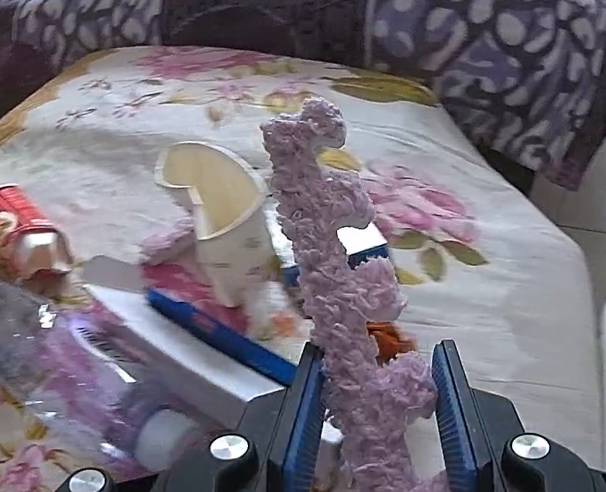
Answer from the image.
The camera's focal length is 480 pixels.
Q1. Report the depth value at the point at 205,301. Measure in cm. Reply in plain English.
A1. In camera coordinates, the point at 205,301 has a depth of 28.1 centimeters.

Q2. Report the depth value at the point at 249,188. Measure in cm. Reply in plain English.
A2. In camera coordinates, the point at 249,188 has a depth of 23.1 centimeters.

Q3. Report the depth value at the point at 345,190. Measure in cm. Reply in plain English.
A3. In camera coordinates, the point at 345,190 has a depth of 13.6 centimeters.

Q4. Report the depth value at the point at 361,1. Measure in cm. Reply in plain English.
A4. In camera coordinates, the point at 361,1 has a depth of 46.7 centimeters.

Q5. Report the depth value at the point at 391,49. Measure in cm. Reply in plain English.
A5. In camera coordinates, the point at 391,49 has a depth of 48.0 centimeters.

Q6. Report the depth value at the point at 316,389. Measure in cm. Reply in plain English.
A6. In camera coordinates, the point at 316,389 has a depth of 10.5 centimeters.

